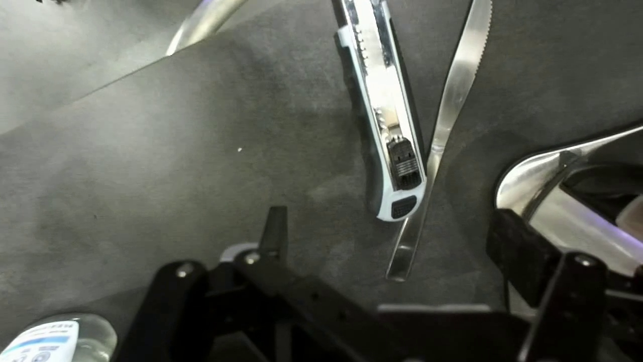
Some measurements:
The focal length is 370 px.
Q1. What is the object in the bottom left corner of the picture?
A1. It looks like a clear container with a white and blue label, only partly in view.

Q2. Say the depth of the silver knife near <459, 83>. Give it in meters. No need to be exact. Answer in JSON.
A2. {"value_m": 0.25}

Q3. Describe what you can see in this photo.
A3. A box cutter with a light-coloured casing and a silver table knife lie close together on a dark grey surface. A shiny metal object is partly in view on the right, and a labelled clear container is in the bottom left corner. Black gripper parts reach in from the bottom edge.

Q4. Say which is nearer to the lens: the spot at pixel <533, 170> or the box cutter near <382, 95>. Answer in JSON.
A4. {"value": "box cutter near <382, 95>"}

Q5. Distance, the silver knife near <459, 83> to the spot at pixel <486, 216>? Give it in meters. No need to be exact. Answer in JSON.
A5. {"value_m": 0.11}

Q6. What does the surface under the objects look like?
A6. It is a flat, dark grey surface with a slightly mottled look.

